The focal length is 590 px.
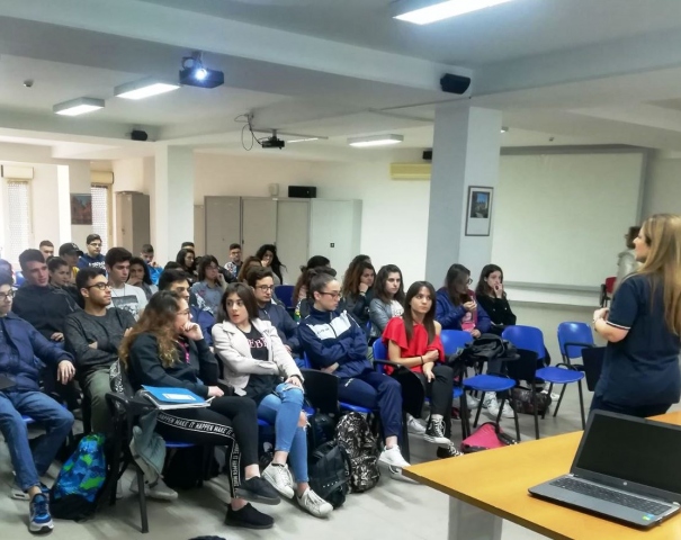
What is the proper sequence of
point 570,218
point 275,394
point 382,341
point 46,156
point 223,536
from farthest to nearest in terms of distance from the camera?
point 46,156, point 570,218, point 382,341, point 275,394, point 223,536

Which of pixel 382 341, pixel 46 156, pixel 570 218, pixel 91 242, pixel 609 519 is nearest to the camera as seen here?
pixel 609 519

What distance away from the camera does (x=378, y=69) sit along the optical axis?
4629 millimetres

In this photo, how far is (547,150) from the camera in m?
9.30

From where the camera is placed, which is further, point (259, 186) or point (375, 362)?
point (259, 186)

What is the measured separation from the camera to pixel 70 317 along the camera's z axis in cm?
354

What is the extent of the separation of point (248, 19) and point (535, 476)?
3336mm

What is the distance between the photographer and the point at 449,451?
3754 millimetres

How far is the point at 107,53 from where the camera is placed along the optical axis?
3848 mm

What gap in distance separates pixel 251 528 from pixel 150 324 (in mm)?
1160

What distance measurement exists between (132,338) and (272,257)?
398 centimetres

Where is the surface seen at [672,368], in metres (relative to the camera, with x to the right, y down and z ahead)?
(1.35, 0.40, 2.39)

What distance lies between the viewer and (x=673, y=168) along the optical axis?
852cm

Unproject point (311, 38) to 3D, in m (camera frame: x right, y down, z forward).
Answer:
(-0.21, -1.67, 4.25)

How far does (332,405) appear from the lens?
138 inches

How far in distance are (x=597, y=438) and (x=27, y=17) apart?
3.38m

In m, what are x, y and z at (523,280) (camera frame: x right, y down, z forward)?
(3.02, 0.18, 9.69)

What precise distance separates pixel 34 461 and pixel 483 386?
2674 millimetres

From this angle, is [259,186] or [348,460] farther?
[259,186]

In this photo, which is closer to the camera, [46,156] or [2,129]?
[2,129]

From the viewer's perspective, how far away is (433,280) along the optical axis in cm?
565

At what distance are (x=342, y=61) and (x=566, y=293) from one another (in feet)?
20.9

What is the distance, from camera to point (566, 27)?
3904 mm
